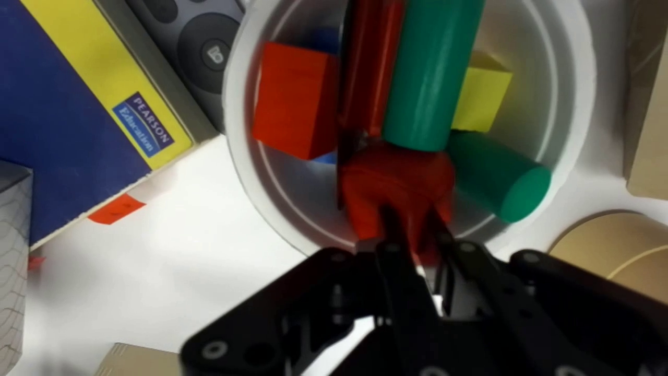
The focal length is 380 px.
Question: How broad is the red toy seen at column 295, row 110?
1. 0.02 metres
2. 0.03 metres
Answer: 2

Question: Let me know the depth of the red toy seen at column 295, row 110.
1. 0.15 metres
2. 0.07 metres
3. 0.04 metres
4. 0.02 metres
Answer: 1

